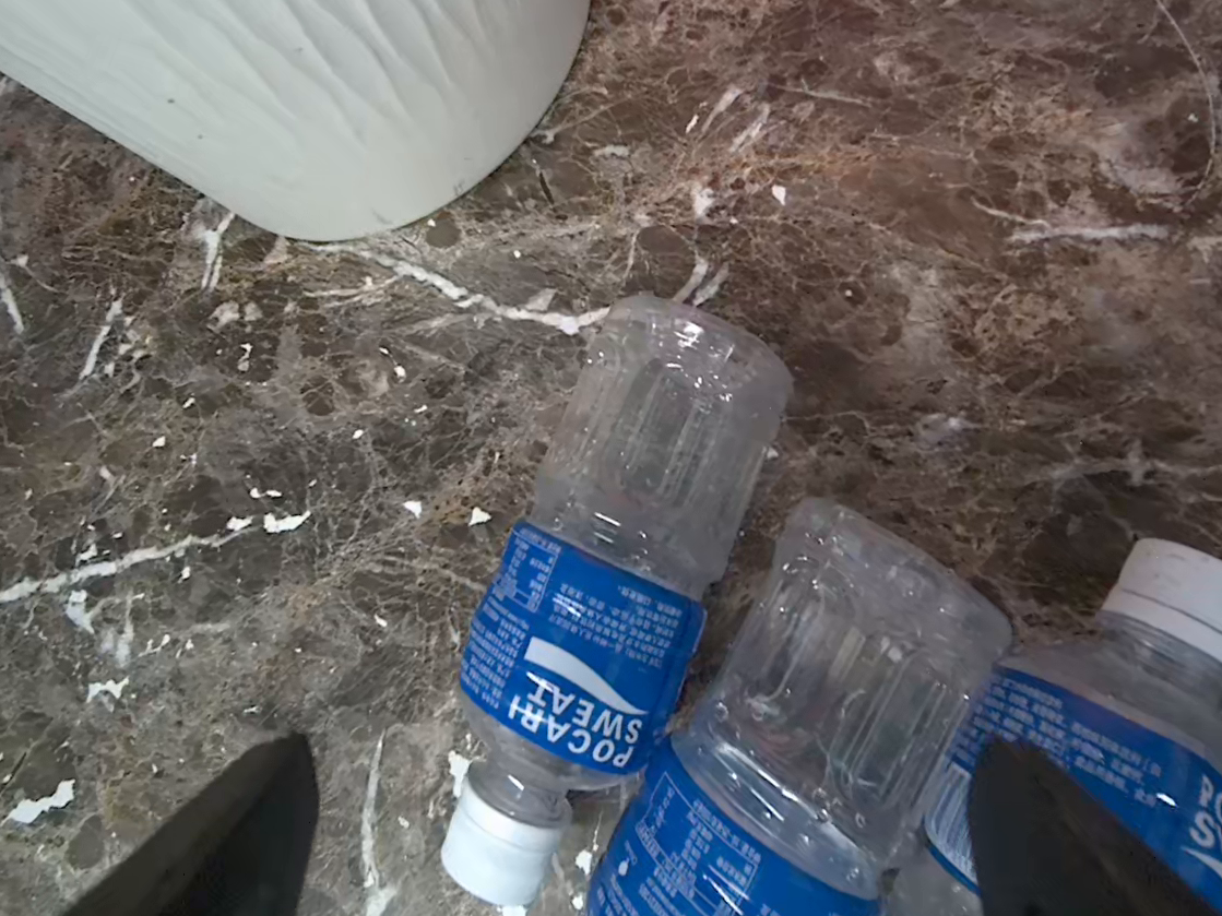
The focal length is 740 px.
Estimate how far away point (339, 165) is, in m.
0.280
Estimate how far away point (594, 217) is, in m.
0.305
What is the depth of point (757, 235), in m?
0.284
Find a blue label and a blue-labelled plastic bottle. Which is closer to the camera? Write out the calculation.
Blue label: at (582, 638), depth: about 19.2 cm
Blue-labelled plastic bottle: at (1114, 702), depth: about 16.3 cm
Comparison: 16.3 < 19.2
Closer: blue-labelled plastic bottle
